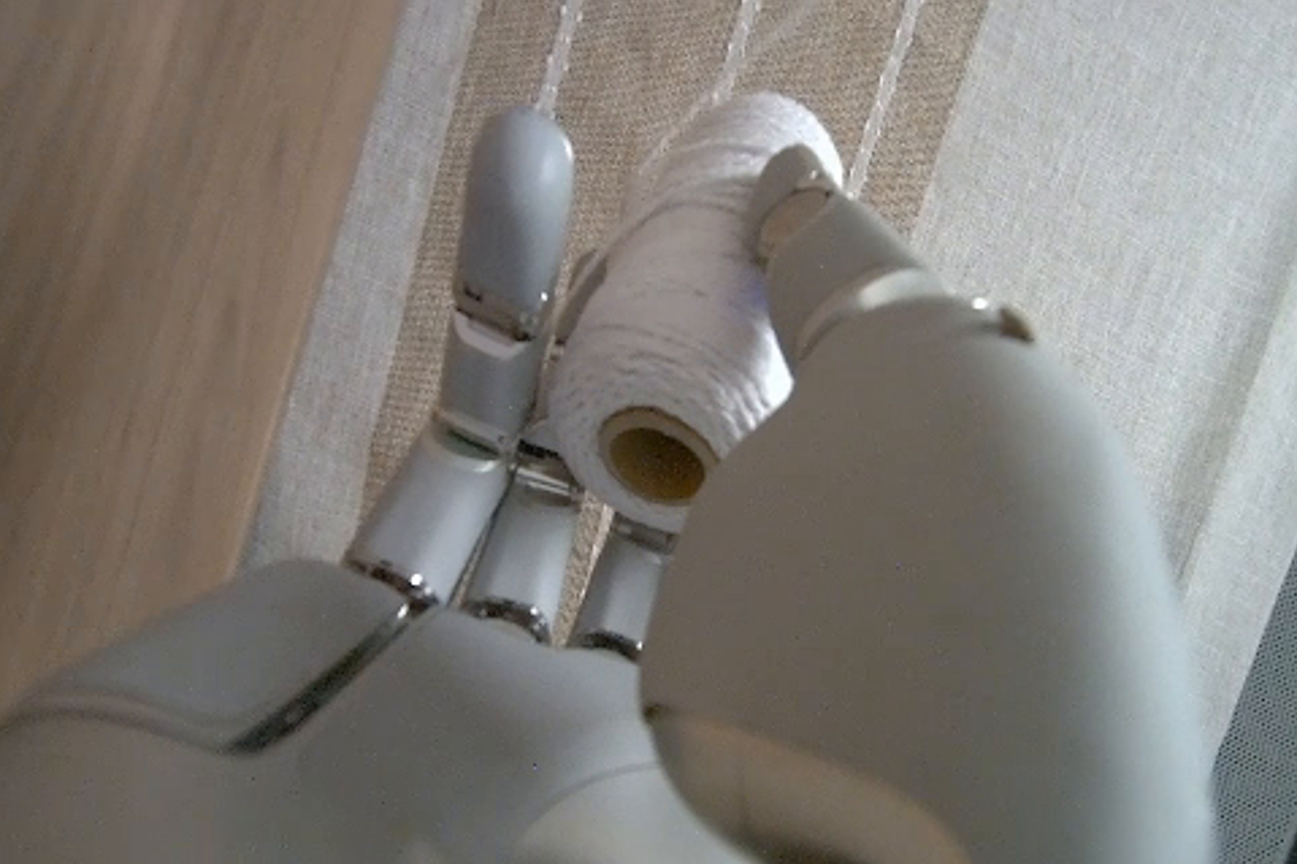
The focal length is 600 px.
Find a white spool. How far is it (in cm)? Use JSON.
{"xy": [672, 375], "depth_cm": 10.1}
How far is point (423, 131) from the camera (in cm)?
36.6
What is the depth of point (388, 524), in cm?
9.8
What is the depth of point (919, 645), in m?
0.05
